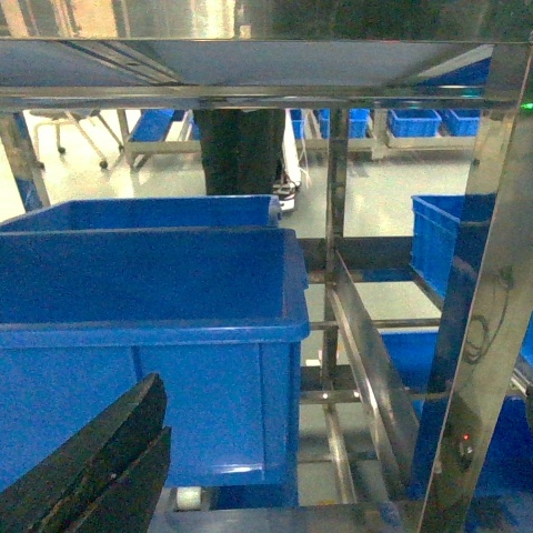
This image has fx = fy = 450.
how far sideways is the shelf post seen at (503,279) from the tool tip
right 9.4 cm

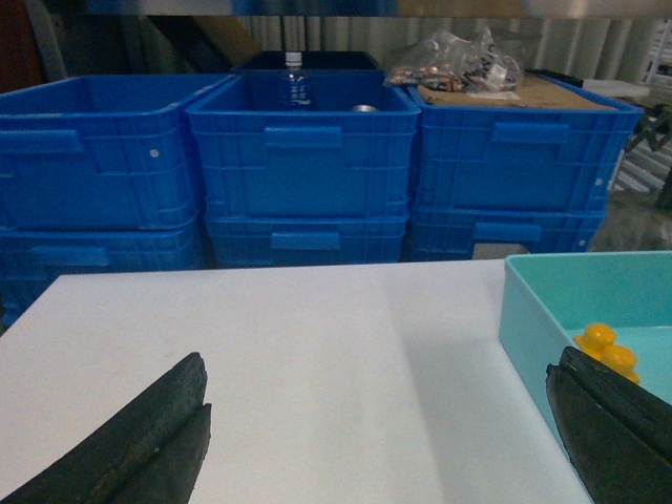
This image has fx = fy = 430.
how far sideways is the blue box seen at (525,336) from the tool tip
right 16.4 cm

